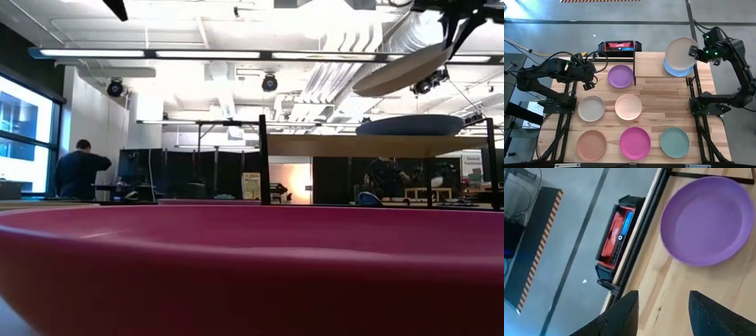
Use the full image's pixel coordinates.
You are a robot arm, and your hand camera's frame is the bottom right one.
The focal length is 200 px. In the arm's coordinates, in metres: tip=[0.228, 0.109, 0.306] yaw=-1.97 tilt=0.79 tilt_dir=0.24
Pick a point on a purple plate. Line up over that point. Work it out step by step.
Purple plate: pixel (708, 219)
Where the gripper would land: (741, 312)
Offset right in the picture ≈ -0.042 m
Offset up in the picture ≈ 0.198 m
Picture right, in the arm's axes = (cos(yaw), sin(yaw)) = (cos(-1.97), sin(-1.97)) = (-0.389, -0.921)
Picture up, in the arm's axes = (-sin(yaw), cos(yaw)) = (0.921, -0.389)
Move = offset right × picture right + offset up × picture up = -0.042 × (-0.389, -0.921) + 0.198 × (0.921, -0.389) = (0.199, -0.038) m
Goal = tip + move = (0.228, 0.109) + (0.199, -0.038) = (0.427, 0.071) m
Distance to move = √(0.199² + (-0.038)²) = 0.203 m
Lined up to begin with (within 0.02 m)? 0.203 ≥ 0.02, so no
